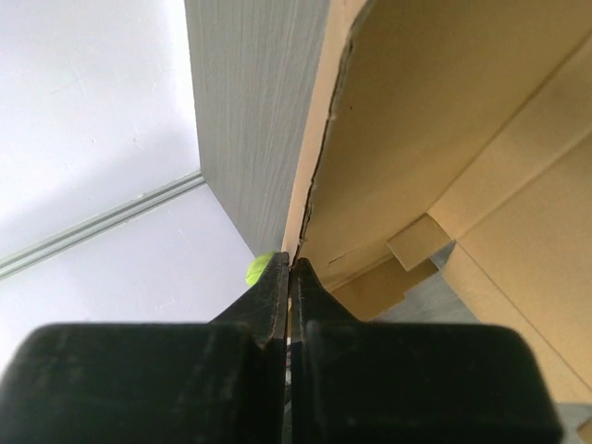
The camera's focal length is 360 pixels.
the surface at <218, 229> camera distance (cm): 86.7
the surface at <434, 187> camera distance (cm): 21.3
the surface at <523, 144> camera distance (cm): 18.6
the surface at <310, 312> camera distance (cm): 8.8
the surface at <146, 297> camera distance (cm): 77.7
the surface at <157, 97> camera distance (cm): 60.9
